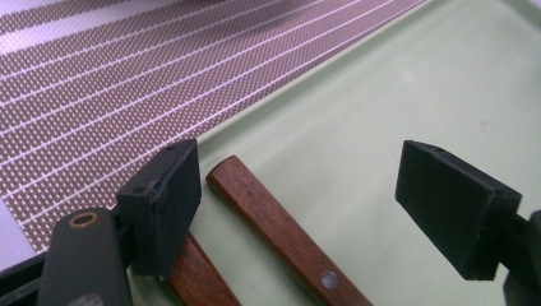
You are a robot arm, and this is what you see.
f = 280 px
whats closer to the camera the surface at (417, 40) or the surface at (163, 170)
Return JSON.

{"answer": "surface at (163, 170)"}

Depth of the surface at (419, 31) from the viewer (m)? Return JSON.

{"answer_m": 0.209}

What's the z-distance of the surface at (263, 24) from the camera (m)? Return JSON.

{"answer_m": 0.175}

